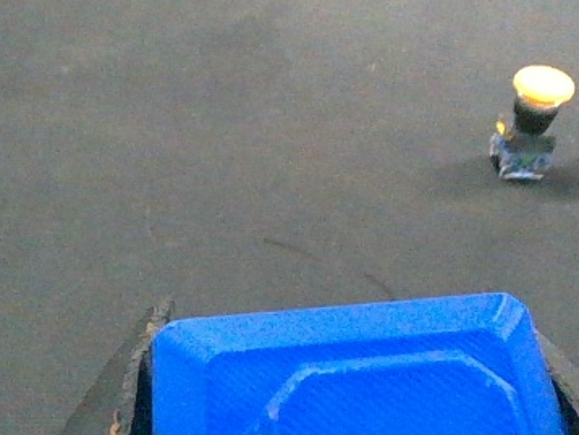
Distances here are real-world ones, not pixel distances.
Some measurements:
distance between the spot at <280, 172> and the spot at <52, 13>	35 centimetres
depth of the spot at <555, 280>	42 centimetres
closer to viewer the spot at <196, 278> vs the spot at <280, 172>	the spot at <196, 278>
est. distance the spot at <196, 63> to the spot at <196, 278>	27 centimetres
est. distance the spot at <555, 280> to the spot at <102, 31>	47 centimetres
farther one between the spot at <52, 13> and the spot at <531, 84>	the spot at <52, 13>
